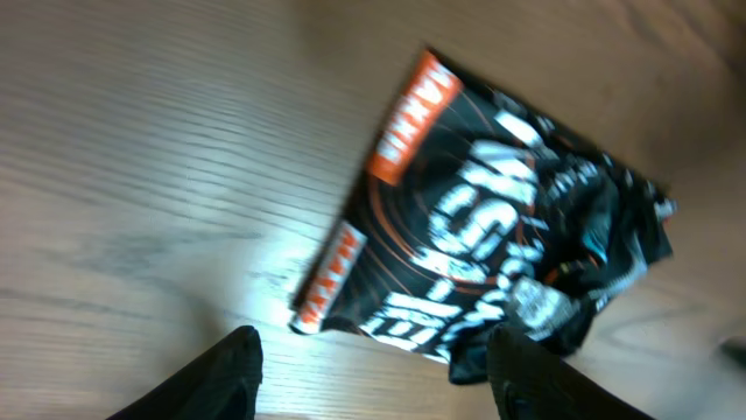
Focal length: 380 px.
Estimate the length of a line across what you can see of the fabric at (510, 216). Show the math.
Real size: about 18.4 cm
Edge pixels: (433, 358), (561, 125)
Size in the image = sqrt((561 - 433)^2 + (358 - 125)^2) = 266 px
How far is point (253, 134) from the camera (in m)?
0.21
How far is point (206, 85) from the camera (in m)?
0.20
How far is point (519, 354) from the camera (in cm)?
7.6
